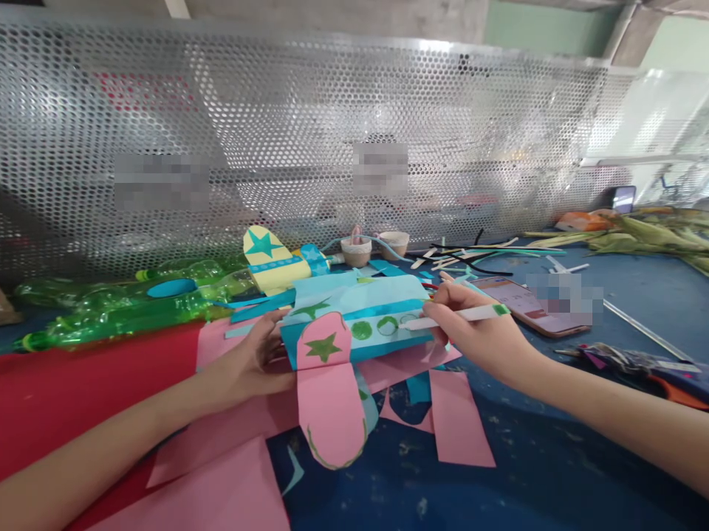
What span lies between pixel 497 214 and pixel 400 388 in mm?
677

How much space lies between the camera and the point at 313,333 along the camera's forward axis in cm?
20.5

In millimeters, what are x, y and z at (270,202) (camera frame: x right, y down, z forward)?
(-394, -397, 1122)

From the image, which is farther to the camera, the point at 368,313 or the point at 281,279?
the point at 281,279

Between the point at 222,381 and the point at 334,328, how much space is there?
0.352 feet

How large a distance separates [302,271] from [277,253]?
69 millimetres

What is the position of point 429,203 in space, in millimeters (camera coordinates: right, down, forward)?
(248, -273, 753)

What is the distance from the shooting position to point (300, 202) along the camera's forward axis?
1058mm

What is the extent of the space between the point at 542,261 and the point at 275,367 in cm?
58.9

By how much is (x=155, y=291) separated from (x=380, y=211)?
2.242 feet

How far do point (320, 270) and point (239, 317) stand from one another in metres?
0.17

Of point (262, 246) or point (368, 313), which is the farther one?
point (262, 246)

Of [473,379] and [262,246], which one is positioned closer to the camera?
[473,379]

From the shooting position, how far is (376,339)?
9.30 inches

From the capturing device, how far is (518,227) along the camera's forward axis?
67.5cm

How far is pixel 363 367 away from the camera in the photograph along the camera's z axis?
25.8 centimetres

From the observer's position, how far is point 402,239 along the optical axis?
1.704 ft

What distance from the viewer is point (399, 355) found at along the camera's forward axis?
0.27m

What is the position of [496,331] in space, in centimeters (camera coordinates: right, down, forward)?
(11.2, 6.9, 17.7)

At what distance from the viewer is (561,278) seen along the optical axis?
374mm

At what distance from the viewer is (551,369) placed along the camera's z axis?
160 millimetres
